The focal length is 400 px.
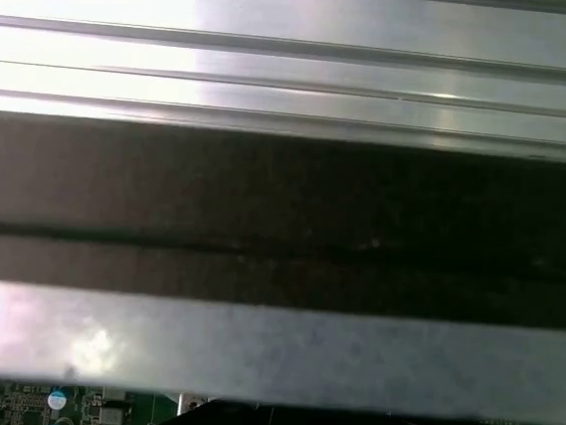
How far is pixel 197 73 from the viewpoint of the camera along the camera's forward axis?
20.6 cm

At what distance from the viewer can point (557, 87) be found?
0.204m

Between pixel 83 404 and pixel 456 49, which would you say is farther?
pixel 456 49

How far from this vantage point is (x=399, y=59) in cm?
20.7

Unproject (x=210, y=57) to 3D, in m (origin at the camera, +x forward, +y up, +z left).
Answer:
(0.206, 0.081, 0.038)

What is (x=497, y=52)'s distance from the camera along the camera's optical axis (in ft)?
0.672

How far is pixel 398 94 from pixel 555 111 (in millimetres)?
84

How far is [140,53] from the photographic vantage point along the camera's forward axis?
20.6 cm

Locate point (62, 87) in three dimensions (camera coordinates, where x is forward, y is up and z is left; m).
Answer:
(0.205, 0.065, 0.114)

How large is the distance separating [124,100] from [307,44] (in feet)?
0.326

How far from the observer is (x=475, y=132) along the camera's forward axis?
0.666 feet

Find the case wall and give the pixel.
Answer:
(290,212)

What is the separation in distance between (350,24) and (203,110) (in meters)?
0.090

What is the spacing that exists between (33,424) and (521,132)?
0.271m

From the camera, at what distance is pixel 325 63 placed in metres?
0.206

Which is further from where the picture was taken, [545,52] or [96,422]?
[545,52]

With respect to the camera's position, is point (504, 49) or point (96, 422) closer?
point (96, 422)

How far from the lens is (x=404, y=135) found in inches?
8.10
